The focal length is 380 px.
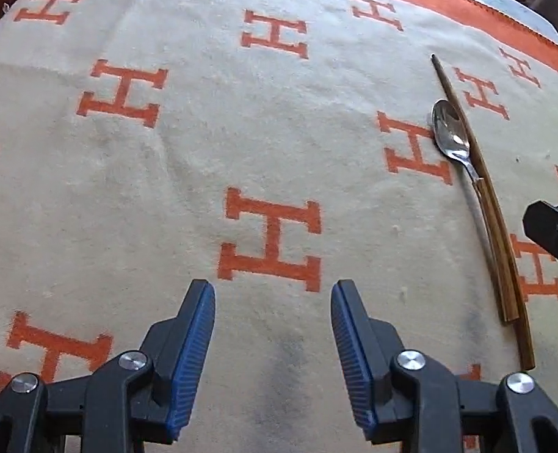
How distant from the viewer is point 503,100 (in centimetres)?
26.7

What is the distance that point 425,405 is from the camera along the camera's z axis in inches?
2.61

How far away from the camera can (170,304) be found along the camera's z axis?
14.9cm

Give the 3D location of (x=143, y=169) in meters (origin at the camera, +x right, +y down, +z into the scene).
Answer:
(-0.065, -0.027, 0.171)

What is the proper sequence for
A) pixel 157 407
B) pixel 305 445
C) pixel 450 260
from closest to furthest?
pixel 157 407, pixel 305 445, pixel 450 260

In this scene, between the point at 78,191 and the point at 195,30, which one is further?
the point at 195,30

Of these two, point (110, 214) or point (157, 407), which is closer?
point (157, 407)

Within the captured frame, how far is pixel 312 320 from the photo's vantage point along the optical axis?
160 millimetres

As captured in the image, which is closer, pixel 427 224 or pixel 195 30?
pixel 427 224

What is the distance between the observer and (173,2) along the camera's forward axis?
0.227 metres

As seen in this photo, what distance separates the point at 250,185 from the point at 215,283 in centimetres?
5.1

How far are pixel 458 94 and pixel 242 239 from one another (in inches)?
8.06

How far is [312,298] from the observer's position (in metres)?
0.164

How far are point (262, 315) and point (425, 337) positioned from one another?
0.261 feet

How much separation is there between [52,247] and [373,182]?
164mm

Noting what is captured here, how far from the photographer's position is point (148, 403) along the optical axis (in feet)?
0.241

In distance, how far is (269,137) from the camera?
0.195m

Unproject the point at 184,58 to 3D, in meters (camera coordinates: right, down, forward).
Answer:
(-0.058, -0.100, 0.205)

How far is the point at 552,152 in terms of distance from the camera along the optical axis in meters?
0.257

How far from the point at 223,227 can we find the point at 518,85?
311mm

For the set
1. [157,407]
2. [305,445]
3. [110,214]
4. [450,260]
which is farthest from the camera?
[450,260]

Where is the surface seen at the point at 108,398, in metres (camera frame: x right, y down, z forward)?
(-0.035, 0.037, 0.067)

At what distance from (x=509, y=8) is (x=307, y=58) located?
1.306ft
